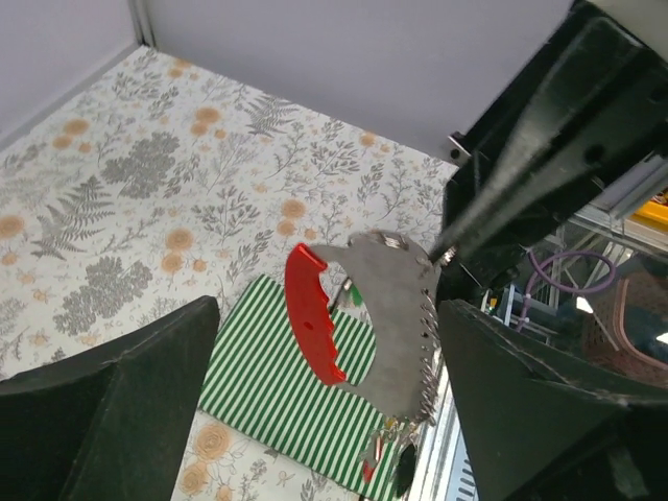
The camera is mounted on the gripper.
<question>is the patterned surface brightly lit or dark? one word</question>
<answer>bright</answer>
<question>Compute the distance along the gripper's forward axis from the finger tips to the spot at [388, 303]. I need it in mm. Roughly is fine. Use a full sentence.</question>
<answer>The remaining forward travel before the fingers are even with the spot at [388, 303] is 20 millimetres.</answer>
<question>how much left or right till im lined up with the spot at [388, 303]
I need it in mm. Roughly is fine. Use a full sentence.</question>
<answer>The left-right offset of the spot at [388, 303] with respect to the end effector is 27 millimetres to the right.</answer>
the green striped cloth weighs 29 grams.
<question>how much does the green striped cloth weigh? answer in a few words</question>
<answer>29 grams</answer>
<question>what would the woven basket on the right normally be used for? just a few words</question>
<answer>holding or storing things</answer>
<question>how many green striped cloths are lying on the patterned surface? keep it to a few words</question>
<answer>just one</answer>
